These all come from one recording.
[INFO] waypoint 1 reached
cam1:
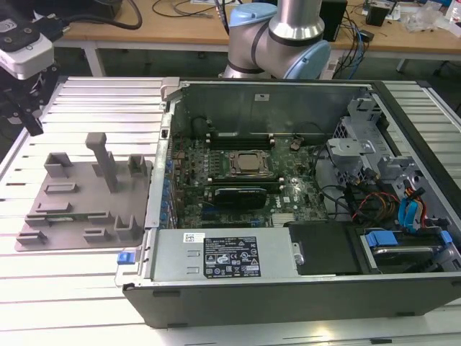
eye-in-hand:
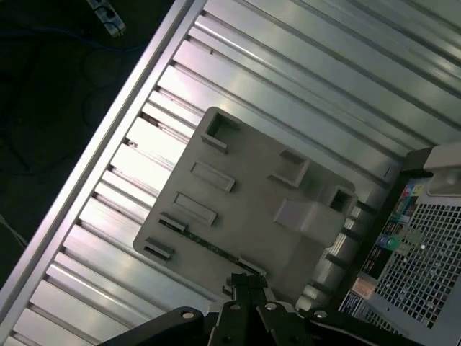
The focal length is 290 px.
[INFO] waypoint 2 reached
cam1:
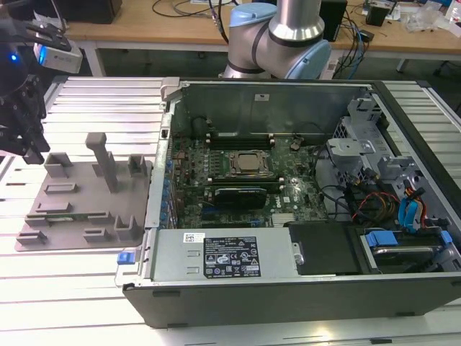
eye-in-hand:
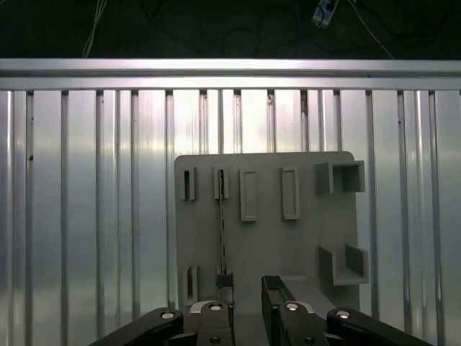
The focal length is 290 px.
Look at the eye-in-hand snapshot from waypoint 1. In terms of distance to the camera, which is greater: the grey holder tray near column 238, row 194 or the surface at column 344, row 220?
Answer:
The grey holder tray near column 238, row 194 is farther.
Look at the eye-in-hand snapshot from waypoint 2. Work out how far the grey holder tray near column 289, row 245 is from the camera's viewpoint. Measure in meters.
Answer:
0.322 m.
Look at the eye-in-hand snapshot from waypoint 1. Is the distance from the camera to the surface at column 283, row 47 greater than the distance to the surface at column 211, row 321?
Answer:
yes
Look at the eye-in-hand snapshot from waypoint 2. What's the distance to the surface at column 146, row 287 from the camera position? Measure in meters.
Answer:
Estimated at 0.323 m.
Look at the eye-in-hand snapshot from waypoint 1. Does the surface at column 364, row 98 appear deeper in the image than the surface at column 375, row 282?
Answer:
yes
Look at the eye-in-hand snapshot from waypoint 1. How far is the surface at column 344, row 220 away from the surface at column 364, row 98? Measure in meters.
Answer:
Looks like 0.223 m.
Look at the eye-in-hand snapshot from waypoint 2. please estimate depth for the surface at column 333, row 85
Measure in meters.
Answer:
Approximately 0.339 m.
